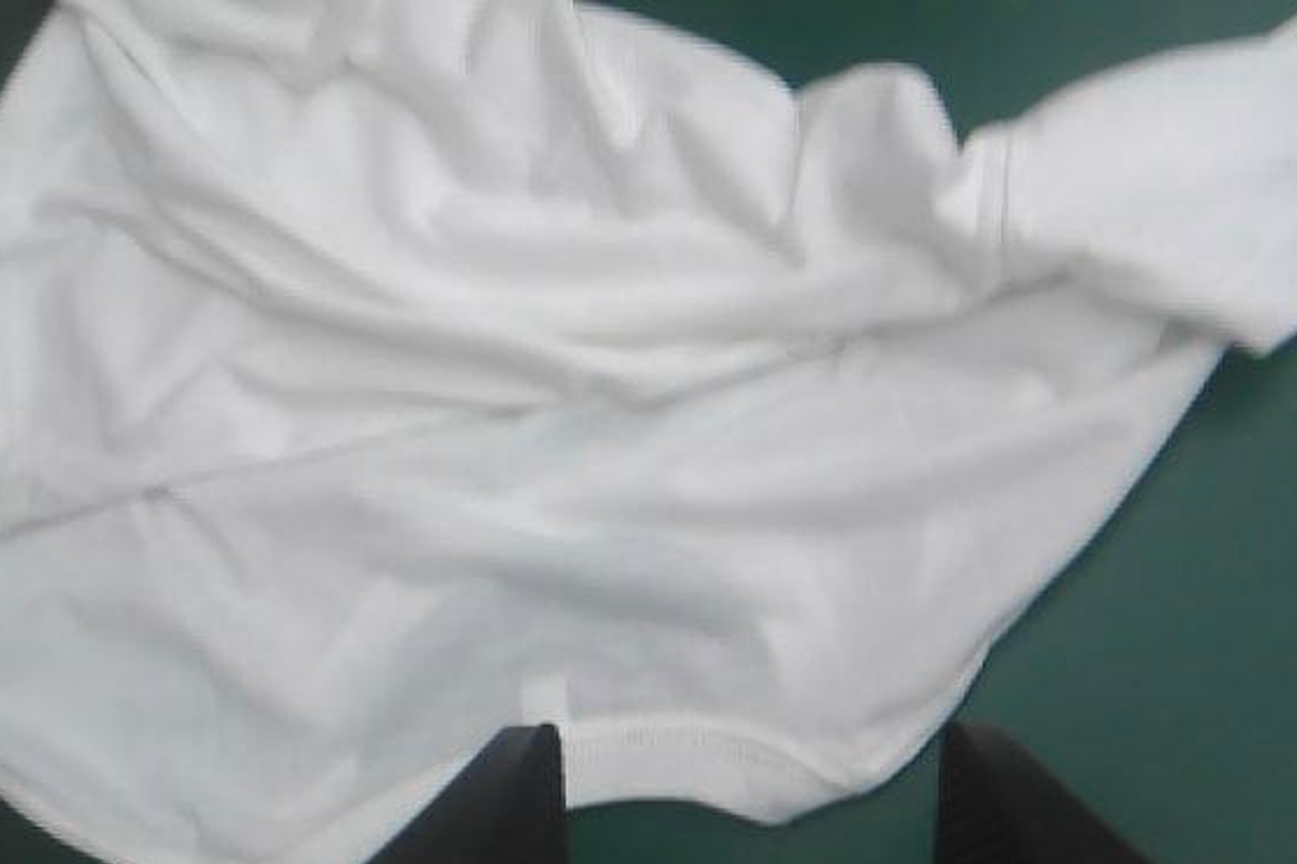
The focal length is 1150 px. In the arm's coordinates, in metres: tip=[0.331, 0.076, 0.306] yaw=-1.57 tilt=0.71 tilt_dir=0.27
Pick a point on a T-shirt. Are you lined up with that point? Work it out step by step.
T-shirt: pixel (569, 418)
Going straight down, the gripper lands at: (899, 856)
Offset right in the picture ~ -0.106 m
Offset up in the picture ~ 0.139 m
Picture right, in the arm's axes = (cos(yaw), sin(yaw)) = (cos(-1.57), sin(-1.57)) = (0.001, -1.000)
Picture up, in the arm's axes = (-sin(yaw), cos(yaw)) = (1.000, 0.001)
Move = offset right * picture right + offset up * picture up = -0.106 * (0.001, -1.000) + 0.139 * (1.000, 0.001) = (0.139, 0.106) m
Target = tip + move = (0.331, 0.076) + (0.139, 0.106) = (0.470, 0.182) m
Distance to move = sqrt(0.139**2 + 0.106**2) = 0.175 m
Lined up (within 0.02 m)? 0.175 >= 0.02, so no
